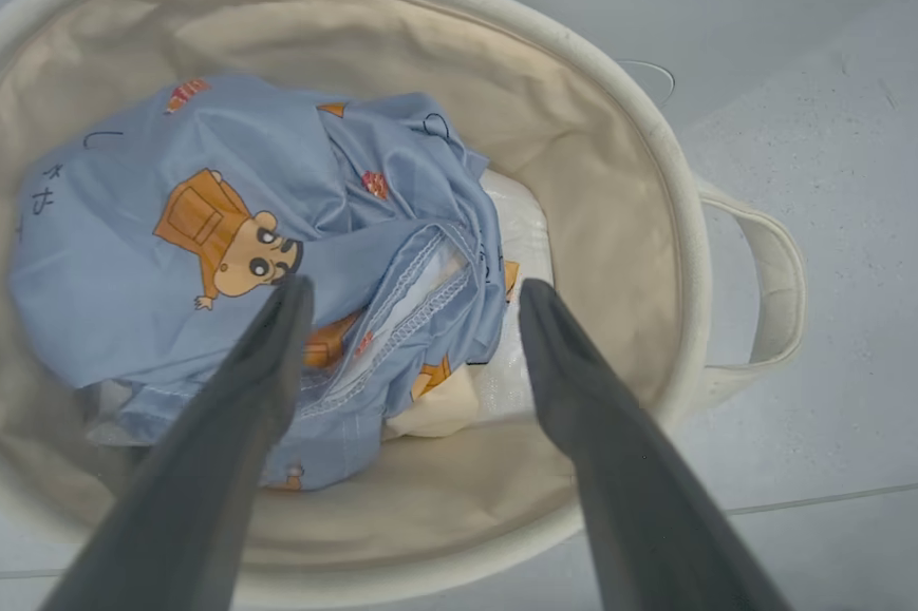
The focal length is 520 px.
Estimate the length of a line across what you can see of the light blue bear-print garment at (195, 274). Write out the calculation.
True span ≈ 19.7 cm
Edges: (12, 255), (504, 306)
Span in the image = √((504 − 12)² + (306 − 255)²) = 495 px
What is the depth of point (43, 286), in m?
0.179
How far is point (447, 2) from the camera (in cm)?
22.8
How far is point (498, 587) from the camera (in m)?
0.369
